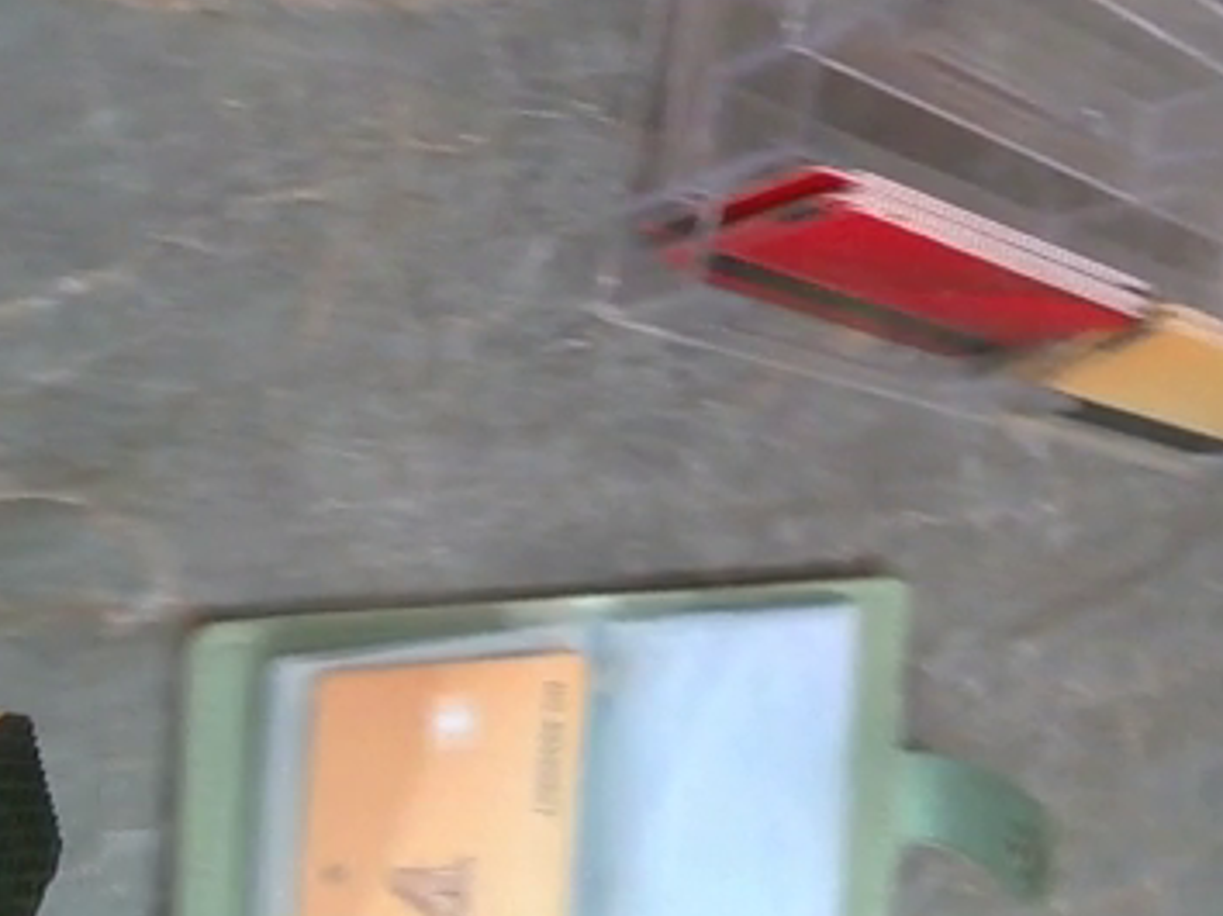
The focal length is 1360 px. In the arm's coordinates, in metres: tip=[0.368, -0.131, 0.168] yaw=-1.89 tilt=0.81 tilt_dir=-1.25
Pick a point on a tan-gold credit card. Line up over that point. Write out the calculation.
Tan-gold credit card: pixel (1197, 381)
Where the gripper would land: (94, 507)
Offset right in the image ≈ 0.233 m
Offset up in the image ≈ 0.008 m
Image right, in the arm's axes = (cos(yaw), sin(yaw)) = (cos(-1.89), sin(-1.89)) = (-0.314, -0.949)
Image up, in the arm's axes = (-sin(yaw), cos(yaw)) = (0.949, -0.314)
Move = offset right * image right + offset up * image up = 0.233 * (-0.314, -0.949) + 0.008 * (0.949, -0.314) = (-0.066, -0.224) m
Target = tip + move = (0.368, -0.131) + (-0.066, -0.224) = (0.302, -0.355) m
Length of the move = sqrt((-0.066)^2 + (-0.224)^2) = 0.234 m
Lined up already (within 0.02 m)? 0.234 >= 0.02, so no
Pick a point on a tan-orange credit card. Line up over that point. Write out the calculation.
Tan-orange credit card: pixel (443, 762)
Where the gripper would land: (94, 507)
Offset right in the image ≈ 0.054 m
Offset up in the image ≈ -0.049 m
Image right, in the arm's axes = (cos(yaw), sin(yaw)) = (cos(-1.89), sin(-1.89)) = (-0.314, -0.949)
Image up, in the arm's axes = (-sin(yaw), cos(yaw)) = (0.949, -0.314)
Move = offset right * image right + offset up * image up = 0.054 * (-0.314, -0.949) + (-0.049) * (0.949, -0.314) = (-0.063, -0.036) m
Target = tip + move = (0.368, -0.131) + (-0.063, -0.036) = (0.305, -0.167) m
Length of the move = sqrt((-0.063)^2 + (-0.036)^2) = 0.073 m
Lined up already (within 0.02 m)? 0.073 >= 0.02, so no
